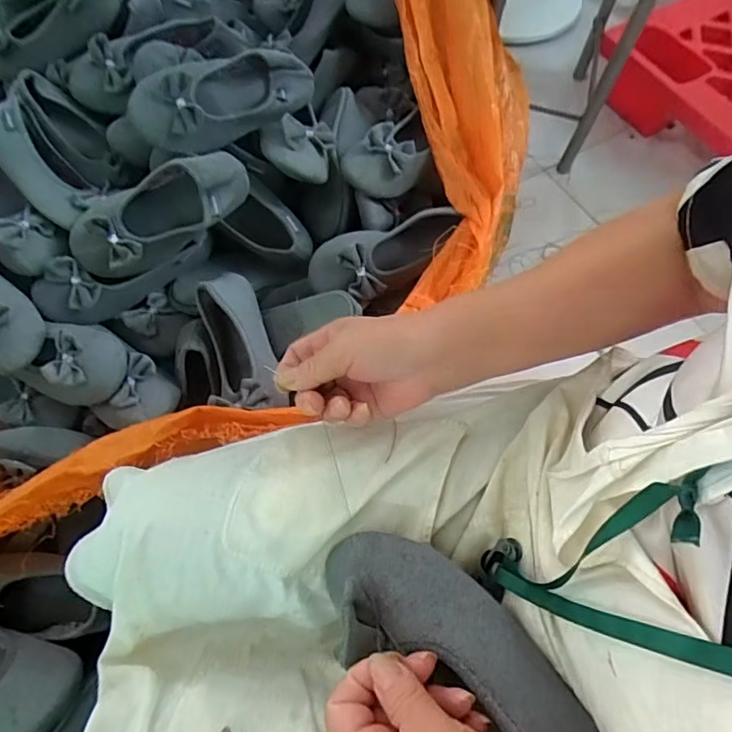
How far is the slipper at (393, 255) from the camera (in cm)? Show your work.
Edge pixels: (308, 268), (459, 222)
Actual span across the line of sight ≈ 21.1 cm
Apparent span = sqrt((459 - 308)^2 + (268 - 222)^2) = 158 px
Focal length ≈ 540 px
Distance = focal length * actual span / apparent span = 540 * 21.1 / 158 = 72.1 cm
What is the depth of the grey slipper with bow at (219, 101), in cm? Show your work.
Edge pixels: (127, 117), (314, 80)
Actual span across the line of sight ≈ 25.1 cm
Apparent span = sqrt((314 - 127)^2 + (117 - 80)^2) = 191 px
Distance = focal length * actual span / apparent span = 540 * 25.1 / 191 = 71.0 cm
